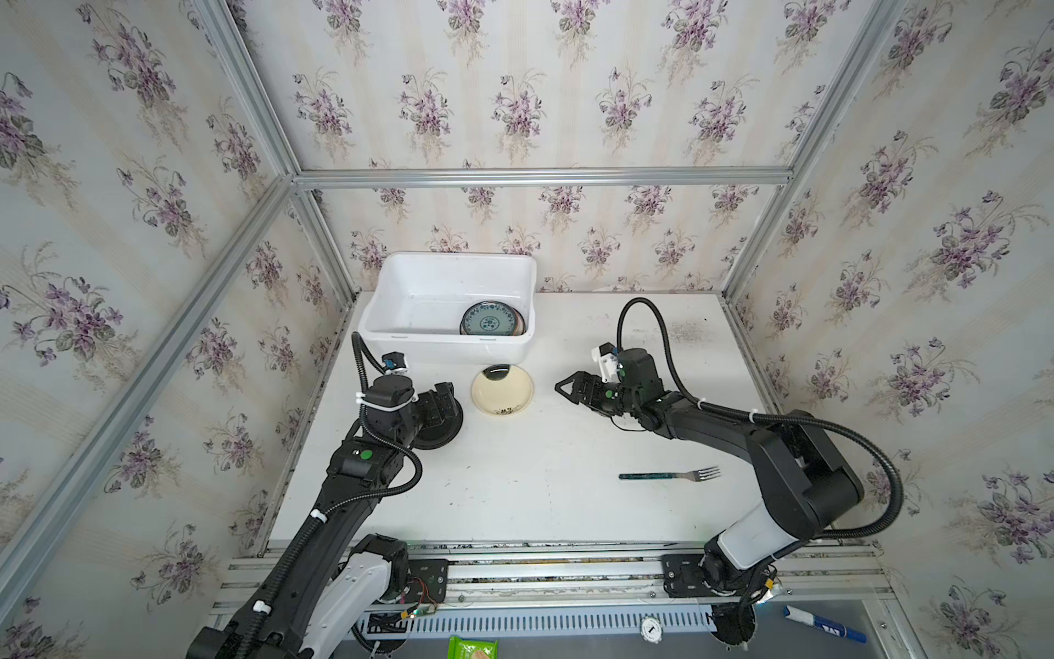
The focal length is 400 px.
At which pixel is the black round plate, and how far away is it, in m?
(446, 428), 0.934 m
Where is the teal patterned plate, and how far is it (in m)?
(486, 317), 1.116 m
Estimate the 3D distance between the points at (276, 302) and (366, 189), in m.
0.372
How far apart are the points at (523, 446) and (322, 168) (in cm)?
85.7
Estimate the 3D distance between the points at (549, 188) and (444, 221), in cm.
31.0
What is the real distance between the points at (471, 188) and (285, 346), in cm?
60.5
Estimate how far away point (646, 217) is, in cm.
112.0
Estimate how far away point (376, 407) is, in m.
0.575
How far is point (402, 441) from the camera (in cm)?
61.3
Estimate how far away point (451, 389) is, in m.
0.786
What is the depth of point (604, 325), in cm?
118.0
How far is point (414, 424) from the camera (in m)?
0.661
